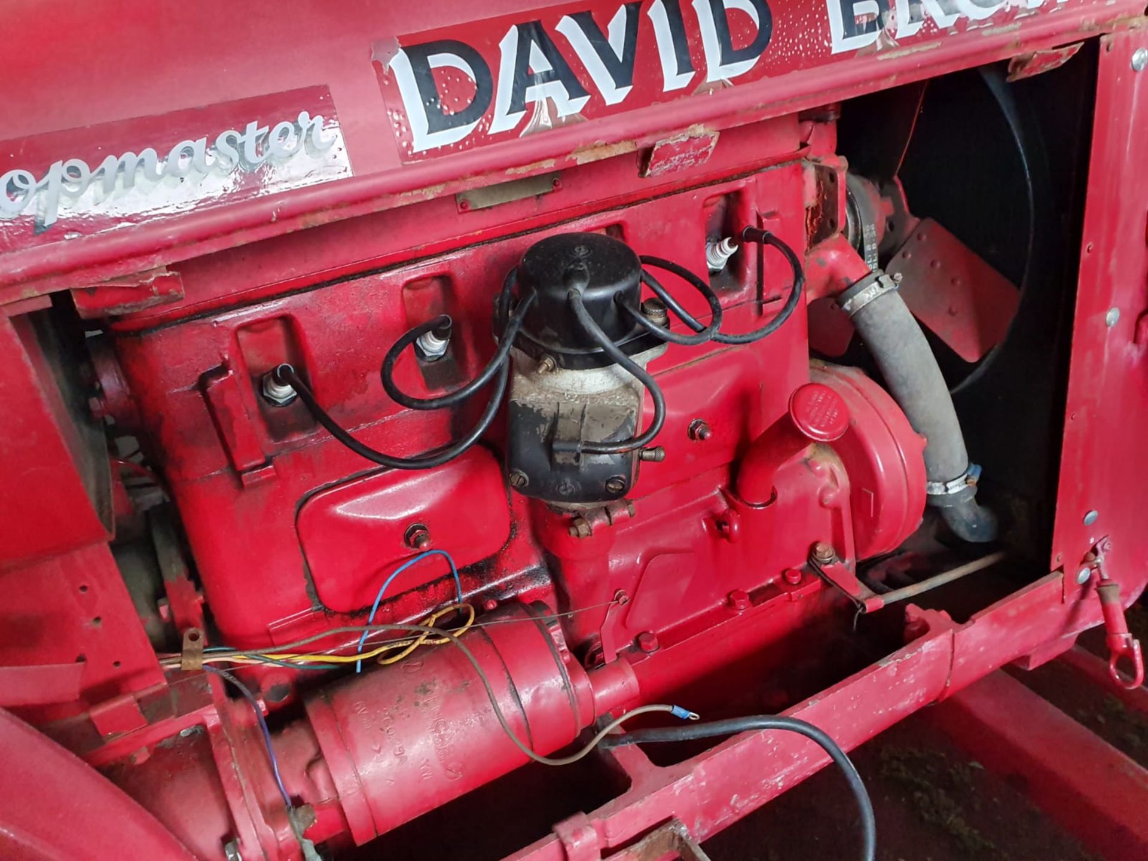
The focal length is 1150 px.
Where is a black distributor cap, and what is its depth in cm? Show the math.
Location: (597, 290)
Opposite edges: (580, 233), (581, 368)
Size in the image = √((581 - 580)² + (368 - 233)²) = 135 px
Physical size ≈ 7.5 cm
Depth = focal length × physical size / size in the image = 1150 × 7.5 / 135 = 63.9 cm
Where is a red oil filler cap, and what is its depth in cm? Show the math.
Location: (791, 439)
Opposite edges: (737, 494), (836, 393)
Size in the image = √((836 - 737)² + (494 - 393)²) = 141 px
Physical size ≈ 9.6 cm
Depth = focal length × physical size / size in the image = 1150 × 9.6 / 141 = 78.3 cm
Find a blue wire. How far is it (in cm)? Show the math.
Location: (391, 579)
Opposite edges: (355, 649), (446, 552)
Size in the image = √((446 - 355)² + (649 - 552)²) = 133 px
Physical size ≈ 8.7 cm
Depth = focal length × physical size / size in the image = 1150 × 8.7 / 133 = 75.2 cm
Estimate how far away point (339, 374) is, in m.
0.697
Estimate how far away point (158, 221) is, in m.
0.541
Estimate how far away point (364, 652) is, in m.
0.761
